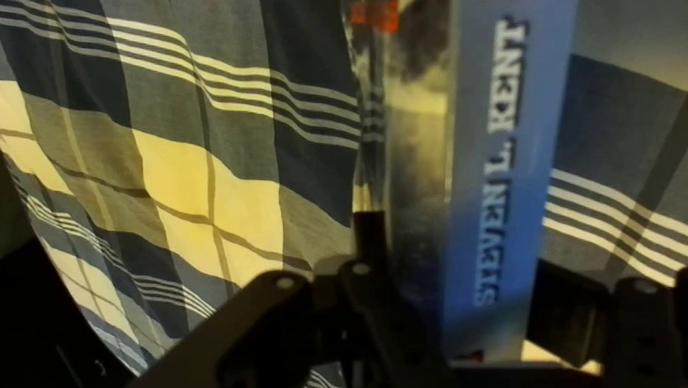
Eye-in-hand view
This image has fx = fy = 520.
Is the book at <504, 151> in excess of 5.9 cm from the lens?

Yes

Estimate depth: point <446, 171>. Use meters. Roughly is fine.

Point <446, 171> sits about 0.10 m away.

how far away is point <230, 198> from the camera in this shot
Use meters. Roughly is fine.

The depth is 0.44 m.

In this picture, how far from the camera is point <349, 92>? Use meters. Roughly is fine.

Looks like 0.31 m.

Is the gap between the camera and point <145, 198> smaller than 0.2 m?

No

